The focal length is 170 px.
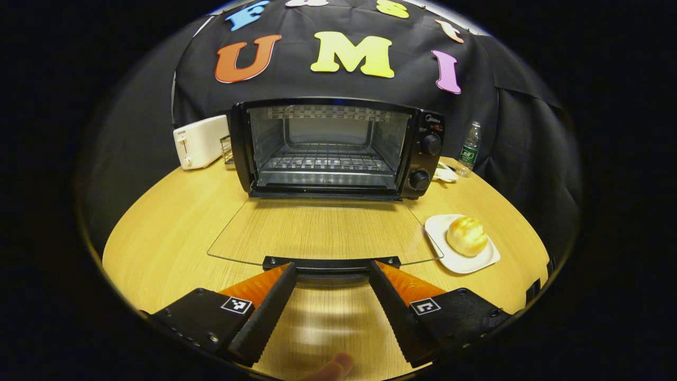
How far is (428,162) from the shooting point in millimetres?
237

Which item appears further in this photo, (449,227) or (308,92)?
(308,92)

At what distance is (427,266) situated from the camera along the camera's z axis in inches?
7.00

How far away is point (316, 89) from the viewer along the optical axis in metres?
0.494

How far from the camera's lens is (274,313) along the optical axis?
76mm

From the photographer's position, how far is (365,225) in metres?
0.244

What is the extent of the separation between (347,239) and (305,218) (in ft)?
0.246

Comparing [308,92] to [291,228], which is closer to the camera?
[291,228]

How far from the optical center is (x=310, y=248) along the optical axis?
20.3 centimetres

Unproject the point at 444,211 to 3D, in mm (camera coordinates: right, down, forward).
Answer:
(207, 39, 274)

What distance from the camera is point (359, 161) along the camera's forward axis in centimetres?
33.7

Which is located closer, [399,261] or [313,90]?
[399,261]

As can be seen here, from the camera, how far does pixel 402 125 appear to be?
0.231 meters

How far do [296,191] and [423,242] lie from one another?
0.215 metres

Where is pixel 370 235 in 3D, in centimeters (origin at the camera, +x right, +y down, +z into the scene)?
(4.8, 6.6, 22.8)

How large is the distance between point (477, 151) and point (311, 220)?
0.512 metres

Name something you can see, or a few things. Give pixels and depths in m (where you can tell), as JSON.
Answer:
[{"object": "oven", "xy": [339, 148], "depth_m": 0.412}, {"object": "door handle", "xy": [330, 262], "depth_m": 0.149}, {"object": "bun", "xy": [466, 236], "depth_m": 0.177}, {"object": "bench", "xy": [159, 233]}]

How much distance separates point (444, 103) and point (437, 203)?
0.579 m
